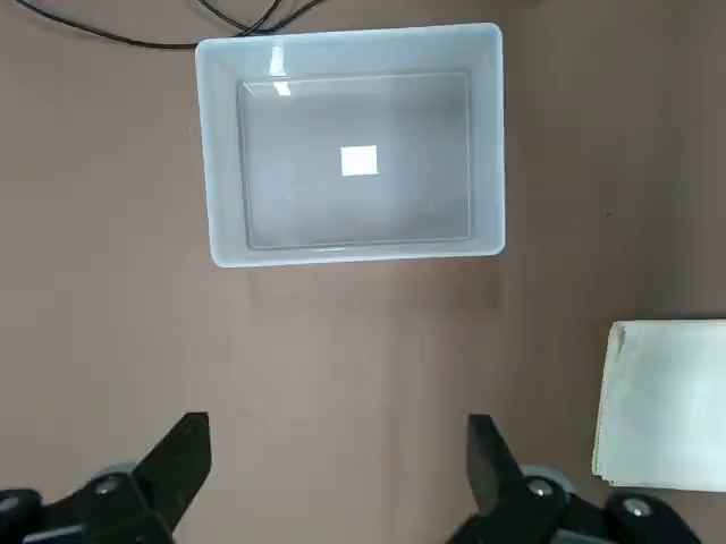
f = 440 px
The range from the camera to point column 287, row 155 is 57.0 centimetres.
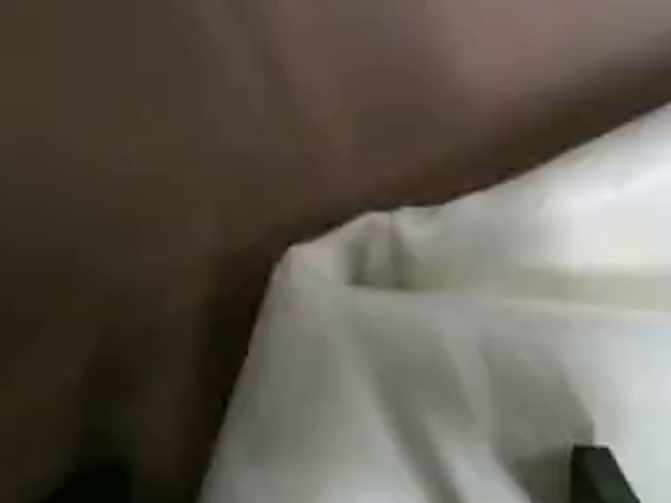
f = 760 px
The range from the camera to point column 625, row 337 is 15.4 centimetres.
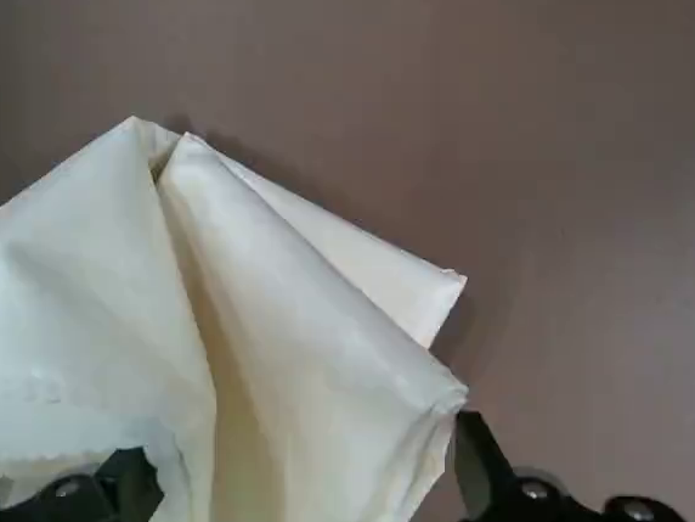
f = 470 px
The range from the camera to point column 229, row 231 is 17.5 centimetres.
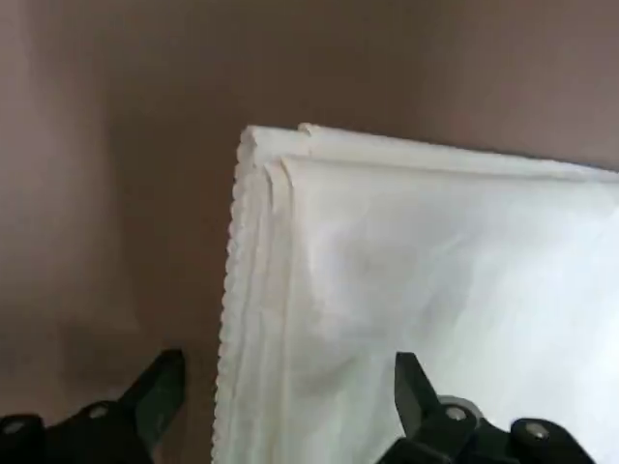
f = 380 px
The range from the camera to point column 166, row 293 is 13.3 centimetres.
